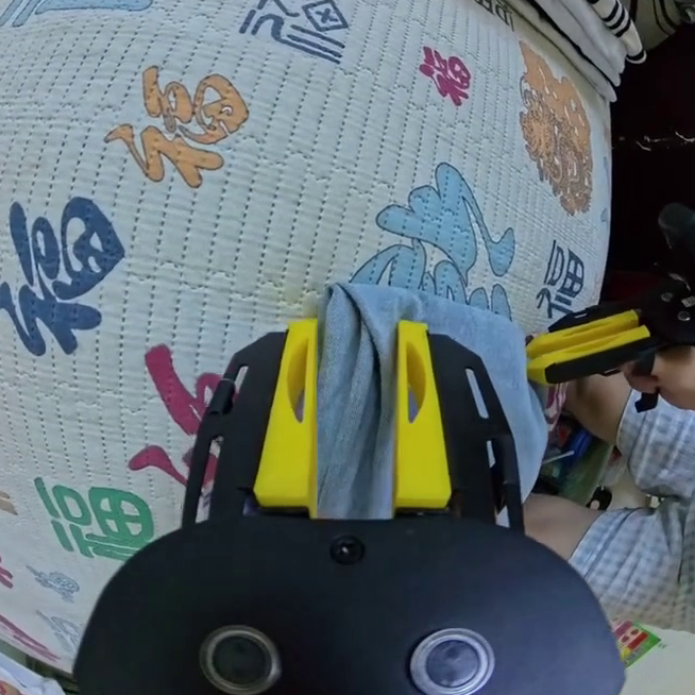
Can you measure the surface at x=552, y=181 to the surface at x=526, y=251? Measure in cm. Answer in JSON. Answer: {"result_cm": 9.0}
How far off is the surface at x=265, y=60 from whoever took this picture? Measure in cm. Answer in JSON. Answer: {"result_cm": 11.3}
Tell me whether the surface at x=526, y=251 is closer to the camera than the surface at x=363, y=131. Answer in JSON. Answer: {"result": false}
For this image, determine the depth of the surface at x=552, y=181. Measure in cm. Answer in JSON. Answer: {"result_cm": 22.3}
